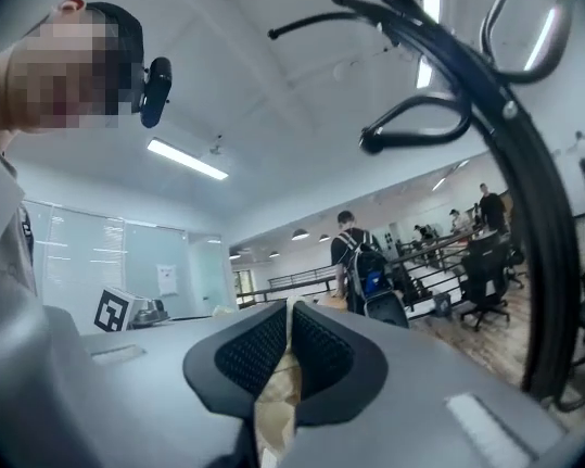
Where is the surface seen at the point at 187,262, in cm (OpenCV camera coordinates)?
(-187.7, 52.6, 264.5)

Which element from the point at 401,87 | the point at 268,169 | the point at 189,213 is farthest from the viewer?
the point at 268,169

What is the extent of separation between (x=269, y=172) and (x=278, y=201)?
29.37 inches

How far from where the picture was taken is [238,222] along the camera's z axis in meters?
3.598

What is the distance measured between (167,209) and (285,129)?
253.7 cm

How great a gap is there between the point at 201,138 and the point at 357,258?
2.907 m

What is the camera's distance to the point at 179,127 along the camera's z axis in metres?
1.946

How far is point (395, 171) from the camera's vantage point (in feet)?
7.554

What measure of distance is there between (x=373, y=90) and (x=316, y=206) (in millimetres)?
2233

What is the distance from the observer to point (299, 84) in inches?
72.06

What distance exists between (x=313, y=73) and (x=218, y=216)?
3.350 m

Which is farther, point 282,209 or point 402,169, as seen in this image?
point 282,209

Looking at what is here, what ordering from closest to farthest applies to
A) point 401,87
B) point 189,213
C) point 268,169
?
1. point 401,87
2. point 189,213
3. point 268,169

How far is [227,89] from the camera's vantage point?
5.553ft

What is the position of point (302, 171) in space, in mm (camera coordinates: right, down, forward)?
(188, -1213, 3020)

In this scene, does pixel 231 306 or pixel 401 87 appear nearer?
pixel 401 87

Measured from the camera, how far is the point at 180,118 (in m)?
1.831

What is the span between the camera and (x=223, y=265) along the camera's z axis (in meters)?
3.434

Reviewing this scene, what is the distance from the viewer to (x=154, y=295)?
1.949 metres

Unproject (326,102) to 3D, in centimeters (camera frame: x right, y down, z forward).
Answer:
(54.6, -211.6, 216.3)

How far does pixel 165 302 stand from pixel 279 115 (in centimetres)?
346.8

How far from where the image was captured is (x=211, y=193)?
3.416m

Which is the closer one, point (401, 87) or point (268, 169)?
point (401, 87)
